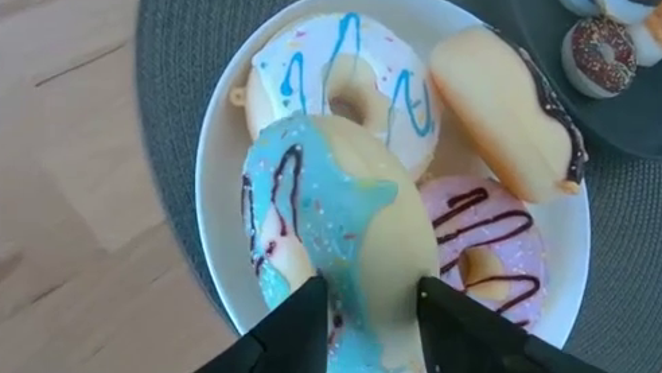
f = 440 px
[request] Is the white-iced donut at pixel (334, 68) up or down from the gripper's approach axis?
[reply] It's up.
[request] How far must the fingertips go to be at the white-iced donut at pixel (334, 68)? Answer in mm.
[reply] About 104 mm straight-line.
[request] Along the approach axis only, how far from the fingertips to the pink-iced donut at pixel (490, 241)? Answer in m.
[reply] 0.080 m from the fingertips.
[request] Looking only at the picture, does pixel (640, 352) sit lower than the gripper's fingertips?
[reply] Yes.
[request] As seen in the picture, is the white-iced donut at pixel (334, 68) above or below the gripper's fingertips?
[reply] In the picture, the white-iced donut at pixel (334, 68) is above the gripper's fingertips.
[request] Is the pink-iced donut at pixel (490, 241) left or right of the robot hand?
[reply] Right, as far as I can tell.
